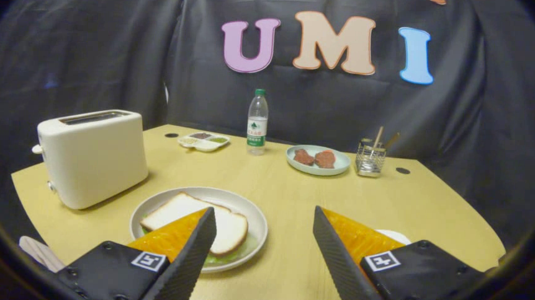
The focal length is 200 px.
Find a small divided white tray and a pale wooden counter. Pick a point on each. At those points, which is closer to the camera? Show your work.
Small divided white tray: at (203, 141), depth: about 70.8 cm
Pale wooden counter: at (292, 280), depth: about 19.9 cm
Depths: 19.9 < 70.8
Answer: pale wooden counter
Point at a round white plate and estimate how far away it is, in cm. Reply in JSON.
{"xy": [257, 219], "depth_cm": 29.8}
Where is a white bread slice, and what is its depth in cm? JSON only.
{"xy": [226, 224], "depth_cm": 25.1}
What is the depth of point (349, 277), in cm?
6.3
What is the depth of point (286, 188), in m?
0.470
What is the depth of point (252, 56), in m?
0.952
